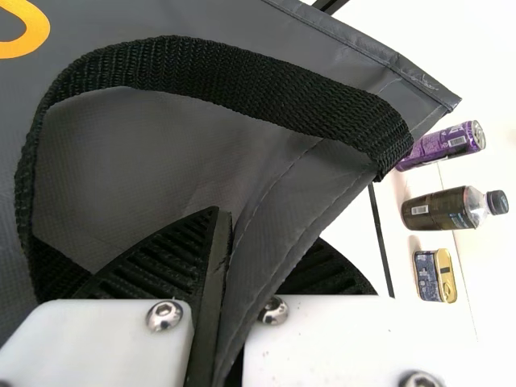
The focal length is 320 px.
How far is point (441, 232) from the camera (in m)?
0.70
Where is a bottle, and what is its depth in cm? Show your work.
Position in the image: (440, 210)
Edges: (453, 188), (456, 229)
Apparent size = sqrt((456 - 453)^2 + (229 - 188)^2) = 41 px
Physical size: about 7.3 cm
Distance from the camera = focal length * physical size / apparent size = 320 * 7.3 / 41 = 57.0 cm
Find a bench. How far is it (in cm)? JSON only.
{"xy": [351, 230], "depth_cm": 51.6}
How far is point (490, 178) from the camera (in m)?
0.67
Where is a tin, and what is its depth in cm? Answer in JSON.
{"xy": [428, 275], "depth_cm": 58.7}
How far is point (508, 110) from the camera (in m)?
0.64
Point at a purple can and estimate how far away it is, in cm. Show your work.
Position in the image: (434, 147)
Edges: (433, 132), (442, 158)
Apparent size = sqrt((442 - 433)^2 + (158 - 132)^2) = 28 px
Physical size: about 5.1 cm
Distance from the camera = focal length * physical size / apparent size = 320 * 5.1 / 28 = 58.3 cm
